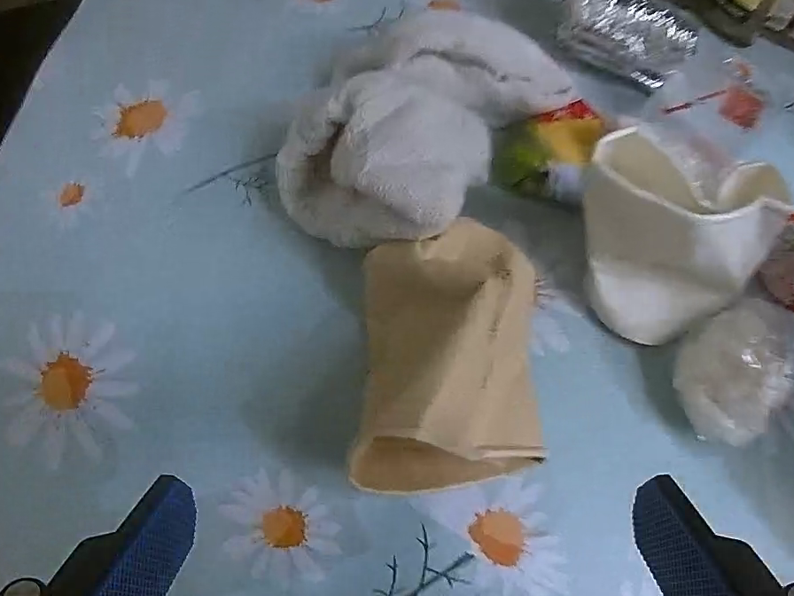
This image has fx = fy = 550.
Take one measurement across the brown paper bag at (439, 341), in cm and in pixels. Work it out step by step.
Real span ~ 8.1 cm
Edge pixels: (433, 238), (448, 487)
Span in pixels = sqrt((448 - 433)**2 + (487 - 238)**2) = 249 px
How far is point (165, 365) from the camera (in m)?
0.188
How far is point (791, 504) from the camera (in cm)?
20.1
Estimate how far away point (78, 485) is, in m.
0.166
